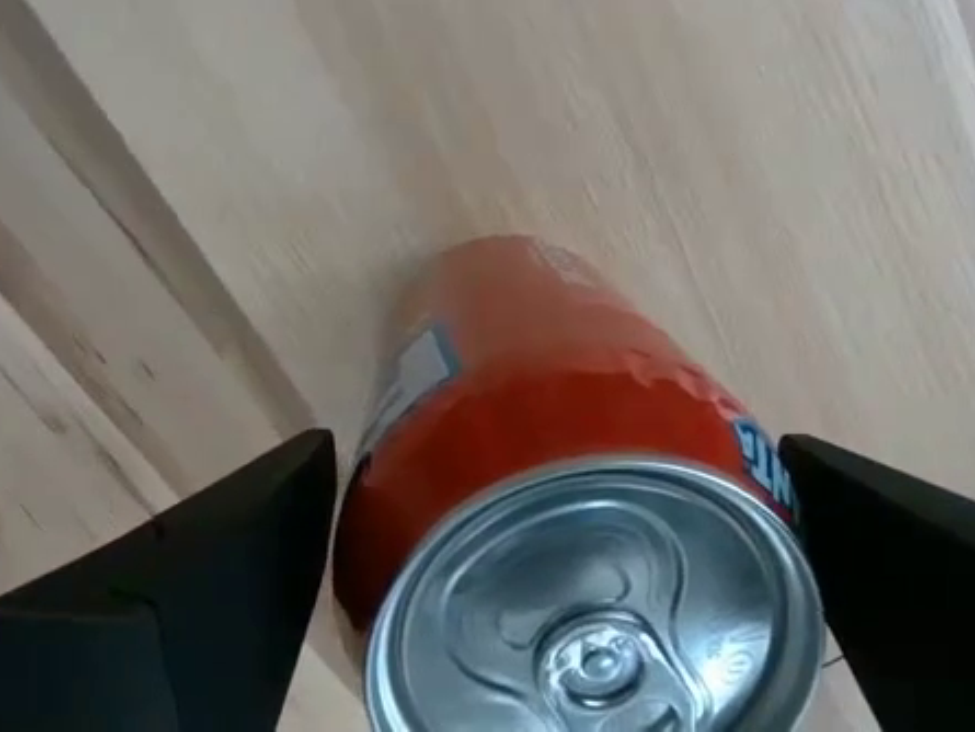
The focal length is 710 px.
The red can seen at column 540, row 380 sits 1.1 in from the gripper's fingertips.
The tall can seen at column 572, row 581 sits 1.1 in from the gripper's fingertips.
